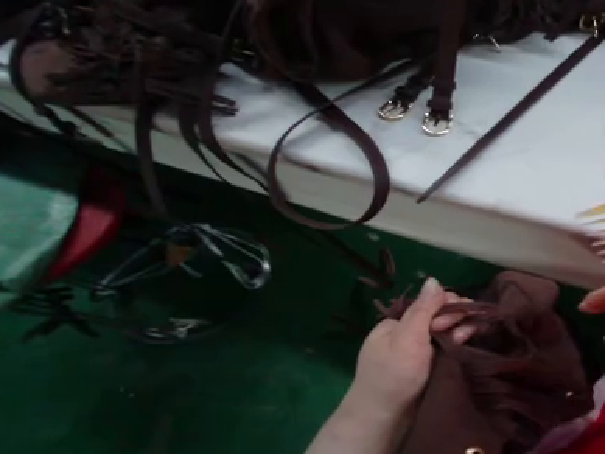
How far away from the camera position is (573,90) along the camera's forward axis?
465 millimetres

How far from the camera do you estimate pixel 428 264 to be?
3.983 feet

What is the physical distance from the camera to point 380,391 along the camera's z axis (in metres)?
0.33

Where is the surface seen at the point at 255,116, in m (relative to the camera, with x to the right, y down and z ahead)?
(-0.044, -0.156, 0.602)

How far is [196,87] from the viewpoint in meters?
0.61

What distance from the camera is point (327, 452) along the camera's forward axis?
1.097 feet

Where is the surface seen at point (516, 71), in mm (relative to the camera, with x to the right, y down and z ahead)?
(217, -235, 511)

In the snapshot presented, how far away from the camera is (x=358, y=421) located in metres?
0.33

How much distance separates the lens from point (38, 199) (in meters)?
1.08

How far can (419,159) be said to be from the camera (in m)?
0.50

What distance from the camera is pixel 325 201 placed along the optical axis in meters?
0.69

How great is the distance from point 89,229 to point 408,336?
2.575 feet

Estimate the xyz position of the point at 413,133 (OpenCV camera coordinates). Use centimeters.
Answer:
(10.3, -12.9, 51.7)
